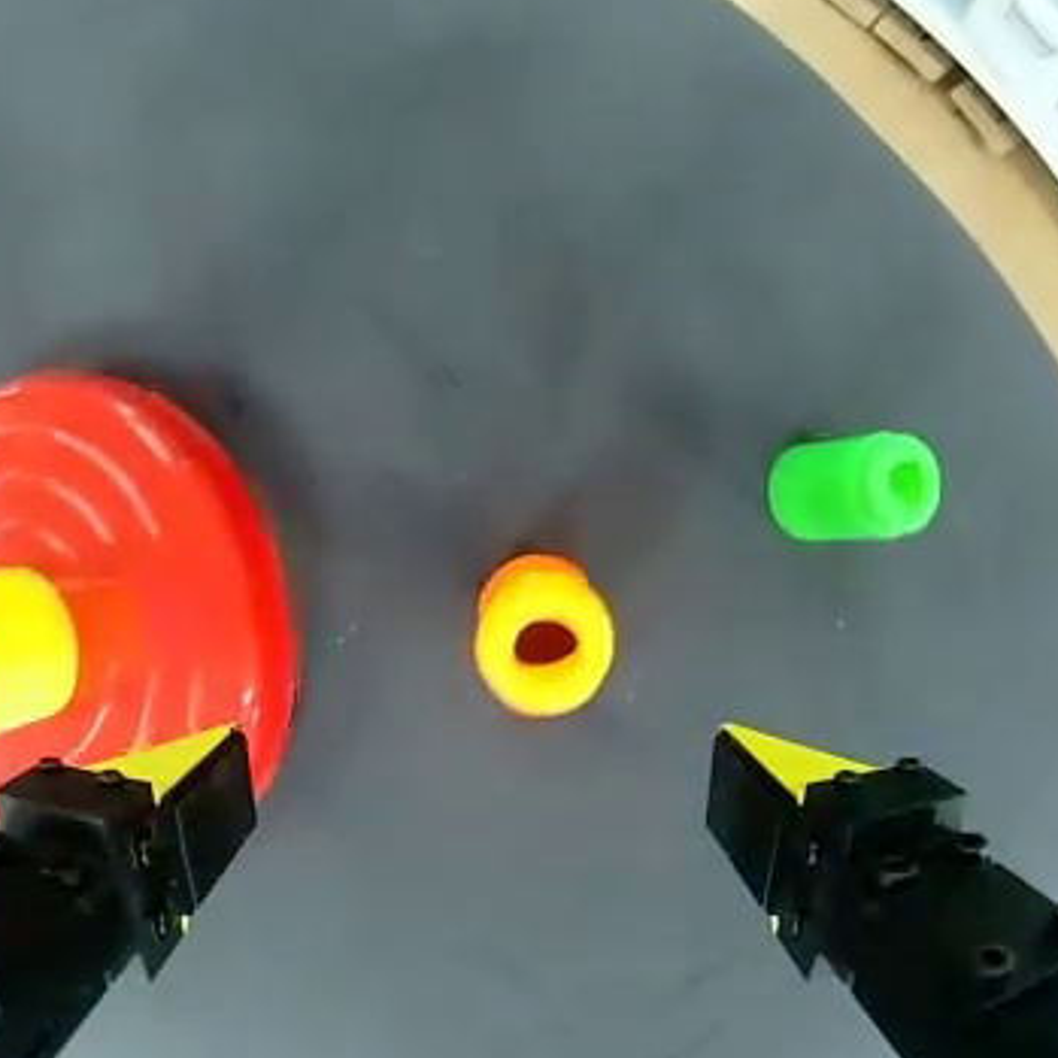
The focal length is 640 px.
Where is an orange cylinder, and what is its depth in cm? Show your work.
Position in the image: (544, 647)
Opposite edges: (477, 636), (613, 636)
Size in pixels = 613 − 477 = 136 px
Actual size ≈ 2.8 cm
Depth = focal length × actual size ÷ size in pixels = 640 × 2.8 ÷ 136 = 13.2 cm
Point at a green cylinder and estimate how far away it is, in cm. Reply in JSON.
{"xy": [874, 486], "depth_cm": 12.7}
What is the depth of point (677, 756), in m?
0.177
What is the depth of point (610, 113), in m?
0.178
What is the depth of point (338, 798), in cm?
18.0
